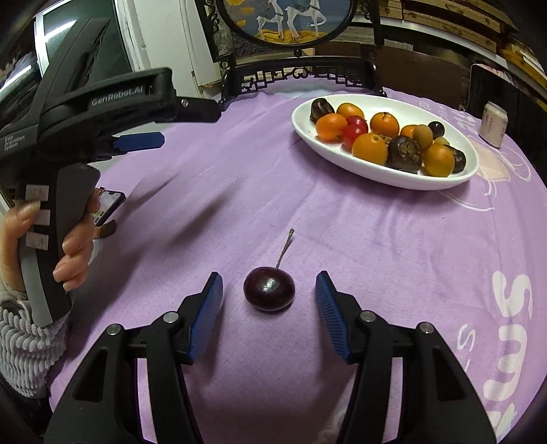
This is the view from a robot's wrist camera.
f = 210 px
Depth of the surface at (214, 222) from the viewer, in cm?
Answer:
About 18.4 cm.
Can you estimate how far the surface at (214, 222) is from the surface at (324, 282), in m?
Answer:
Estimated: 0.115 m.
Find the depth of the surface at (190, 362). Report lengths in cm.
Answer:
That's 6.2 cm.
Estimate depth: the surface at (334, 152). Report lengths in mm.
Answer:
168 mm, roughly.
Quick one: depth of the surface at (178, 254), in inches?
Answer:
6.5 in from the camera.
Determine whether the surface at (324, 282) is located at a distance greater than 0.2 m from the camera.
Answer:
no
